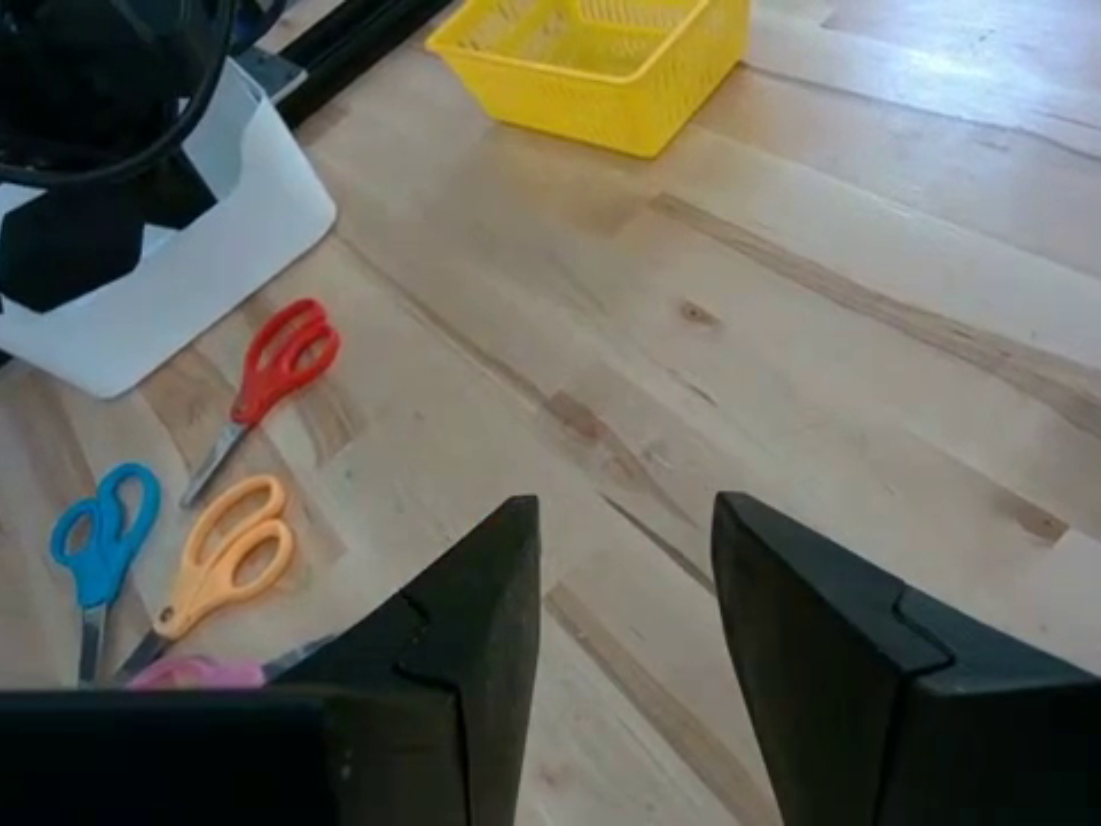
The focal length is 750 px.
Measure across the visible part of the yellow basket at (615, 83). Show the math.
Physical size ≈ 14.5 cm
Opposite edges: (462, 79), (721, 79)
Apparent size = 721 − 462 = 259 px
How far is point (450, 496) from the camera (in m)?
0.309
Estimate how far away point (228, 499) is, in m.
0.345
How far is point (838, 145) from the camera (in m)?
0.342
